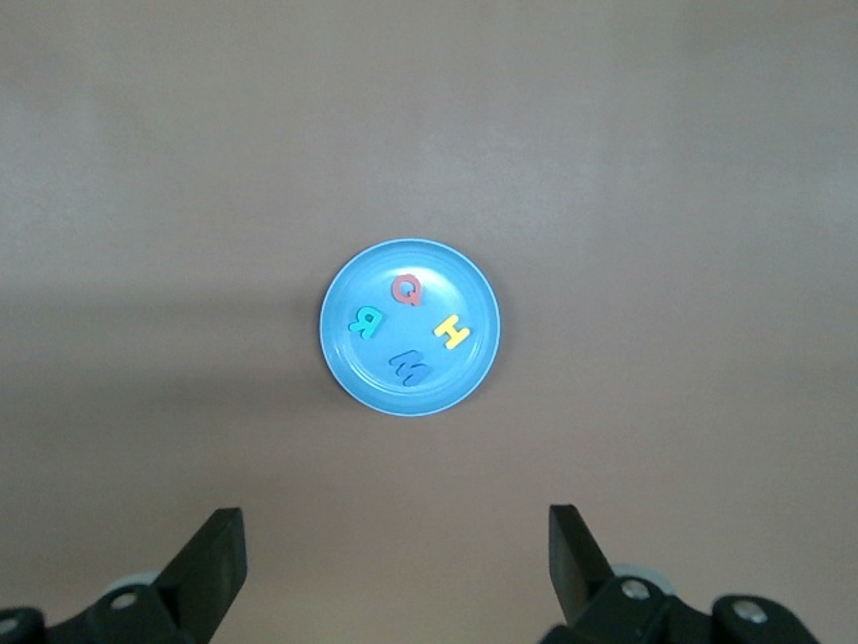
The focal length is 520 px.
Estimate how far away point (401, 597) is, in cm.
64.3
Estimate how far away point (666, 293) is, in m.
0.602
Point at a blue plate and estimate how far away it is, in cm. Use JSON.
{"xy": [409, 328], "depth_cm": 58.9}
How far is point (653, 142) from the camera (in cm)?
57.4
